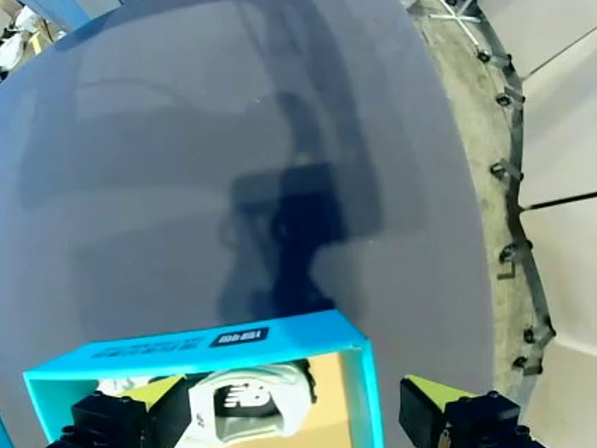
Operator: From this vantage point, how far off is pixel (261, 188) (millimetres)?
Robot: 365 millimetres.
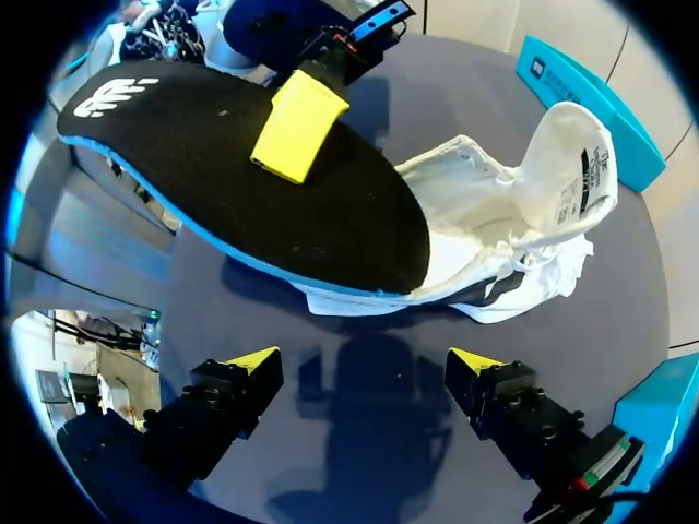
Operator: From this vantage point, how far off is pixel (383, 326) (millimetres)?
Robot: 195 millimetres.
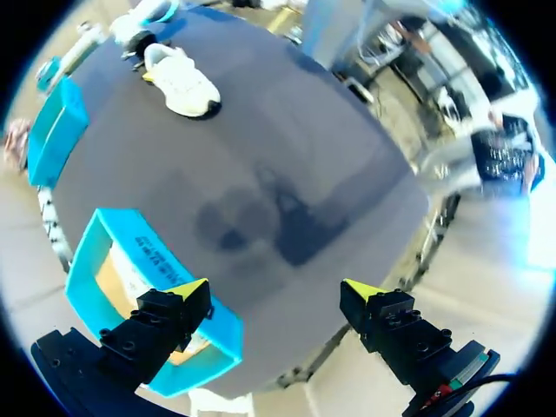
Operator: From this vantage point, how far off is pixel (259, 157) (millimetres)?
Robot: 386 millimetres.
